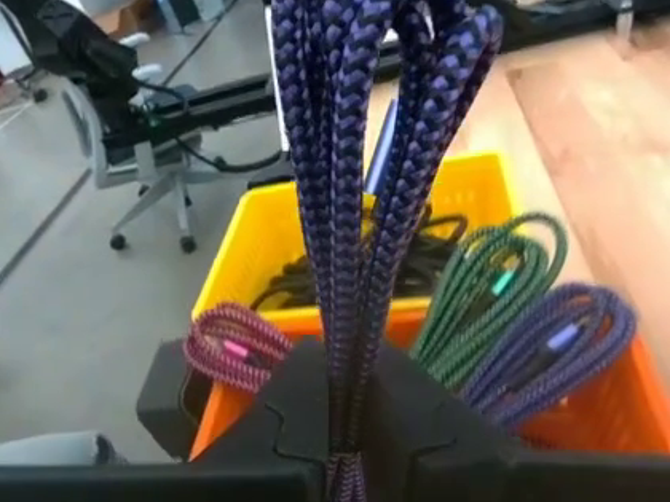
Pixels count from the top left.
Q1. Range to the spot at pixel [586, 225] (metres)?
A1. 0.330 metres.

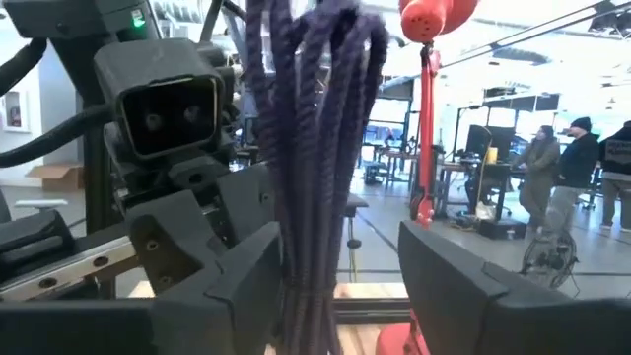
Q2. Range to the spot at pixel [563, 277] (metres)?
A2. 2.745 metres.

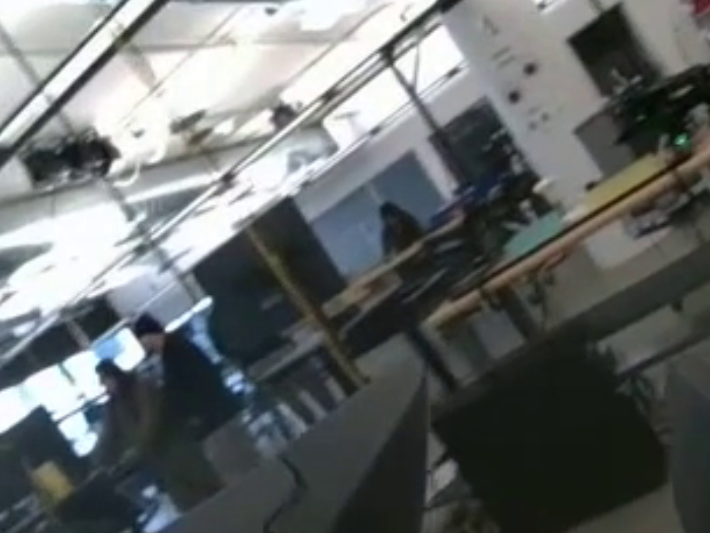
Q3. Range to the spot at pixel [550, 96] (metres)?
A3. 5.165 metres.

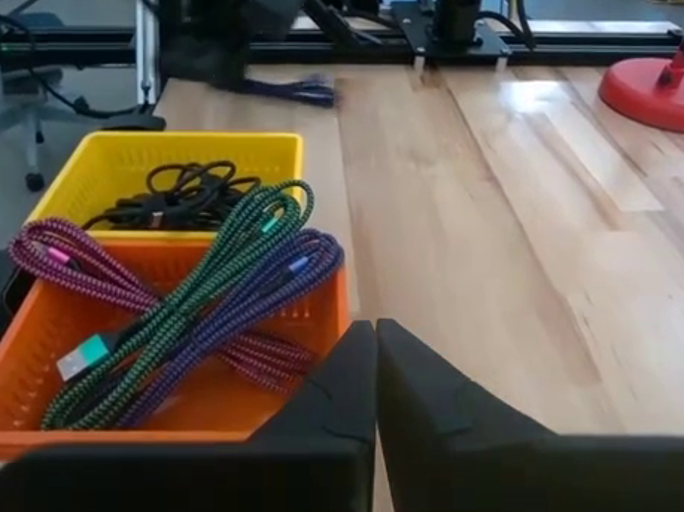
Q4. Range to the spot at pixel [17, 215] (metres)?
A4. 1.697 metres.

